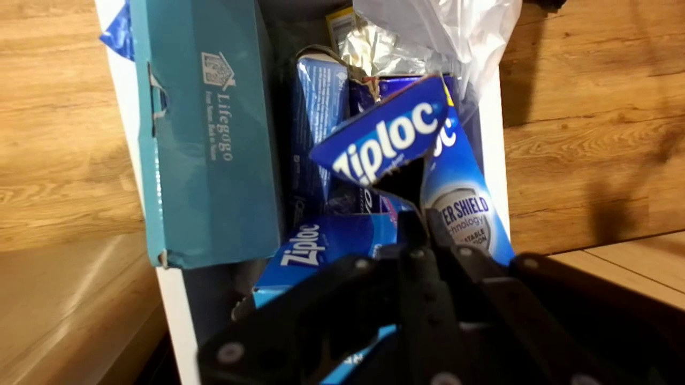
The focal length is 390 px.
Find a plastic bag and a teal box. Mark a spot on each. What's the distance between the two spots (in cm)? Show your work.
Plastic bag: at (462, 28), depth ≈ 23.8 cm
Teal box: at (203, 54), depth ≈ 24.2 cm
Gap in the image plane ≈ 15.9 cm
Depth gap = 24.2 - 23.8 = 0.4 cm
Straight-line distance = √(gap in the image plane² + depth gap²) = √(15.9² + 0.4²) = 15.9 cm
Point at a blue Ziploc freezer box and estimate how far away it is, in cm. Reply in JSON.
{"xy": [329, 237], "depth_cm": 26.7}
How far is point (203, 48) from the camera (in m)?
0.242
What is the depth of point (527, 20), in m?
0.905
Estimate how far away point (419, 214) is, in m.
0.154
